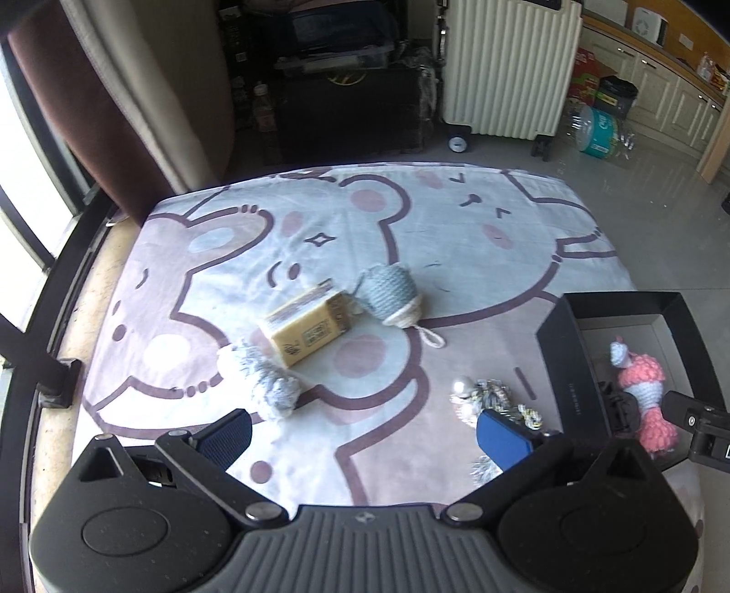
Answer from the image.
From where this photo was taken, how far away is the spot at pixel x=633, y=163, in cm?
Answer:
86.9 centimeters
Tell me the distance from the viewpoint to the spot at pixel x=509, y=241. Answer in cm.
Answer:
39.4 centimeters
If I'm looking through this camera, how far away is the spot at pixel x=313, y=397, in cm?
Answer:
29.9 centimeters
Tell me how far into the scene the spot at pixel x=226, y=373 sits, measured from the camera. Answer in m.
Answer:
0.279 meters
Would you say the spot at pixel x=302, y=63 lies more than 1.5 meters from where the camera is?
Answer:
no
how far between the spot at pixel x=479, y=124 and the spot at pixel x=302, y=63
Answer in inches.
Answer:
19.0 inches
